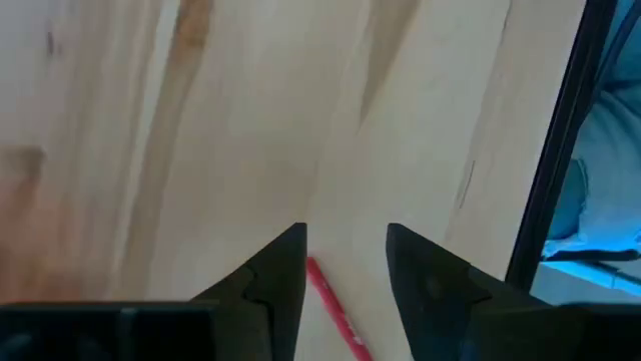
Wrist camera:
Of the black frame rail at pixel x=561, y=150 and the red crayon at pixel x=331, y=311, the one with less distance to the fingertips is the red crayon.
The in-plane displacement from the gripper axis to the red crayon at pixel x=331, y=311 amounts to 0.005 m left and 0.084 m down.
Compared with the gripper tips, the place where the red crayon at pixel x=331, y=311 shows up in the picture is lower.
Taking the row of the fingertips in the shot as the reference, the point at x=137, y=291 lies below it.
